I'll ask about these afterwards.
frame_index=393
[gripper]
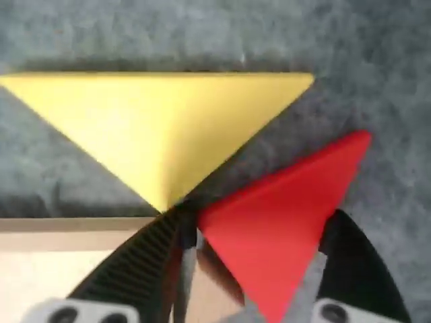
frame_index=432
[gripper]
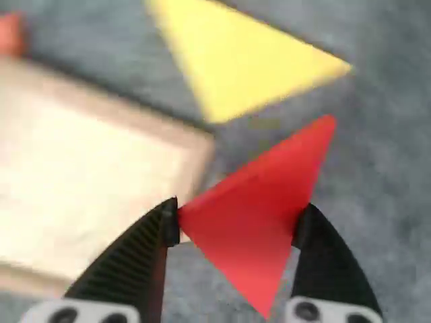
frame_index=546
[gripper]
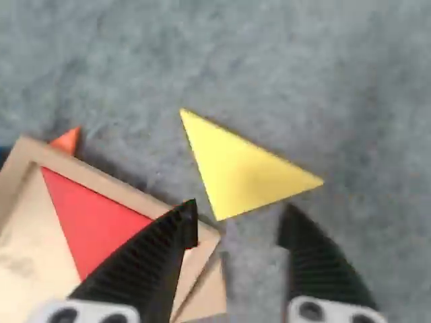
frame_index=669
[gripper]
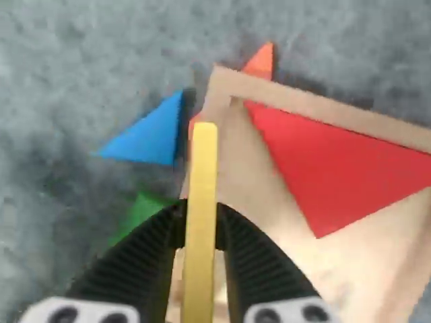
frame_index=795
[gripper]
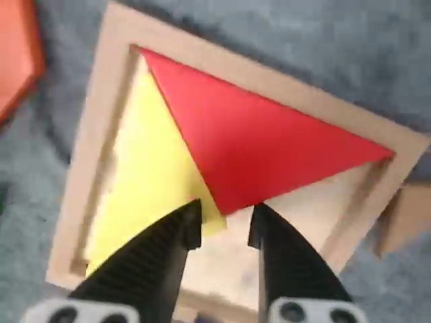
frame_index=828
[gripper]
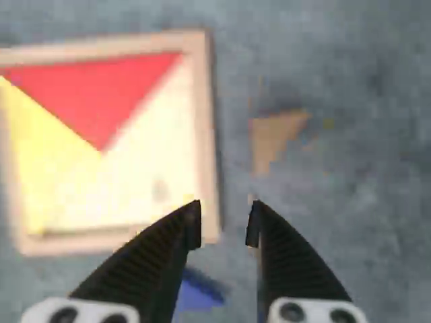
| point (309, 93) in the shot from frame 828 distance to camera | 17.2 cm |
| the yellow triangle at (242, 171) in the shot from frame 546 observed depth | 19.1 cm |
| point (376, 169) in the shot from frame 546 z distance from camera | 20.6 cm |
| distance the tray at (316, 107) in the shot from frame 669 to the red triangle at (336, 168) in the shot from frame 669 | 2.9 cm |
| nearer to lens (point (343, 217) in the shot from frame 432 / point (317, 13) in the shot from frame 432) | point (317, 13) in the shot from frame 432 |
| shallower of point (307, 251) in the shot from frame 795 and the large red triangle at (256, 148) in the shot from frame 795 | point (307, 251) in the shot from frame 795 |
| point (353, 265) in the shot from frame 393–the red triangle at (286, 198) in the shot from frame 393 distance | 2.9 cm |
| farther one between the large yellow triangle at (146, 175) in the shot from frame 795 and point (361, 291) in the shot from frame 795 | point (361, 291) in the shot from frame 795 |
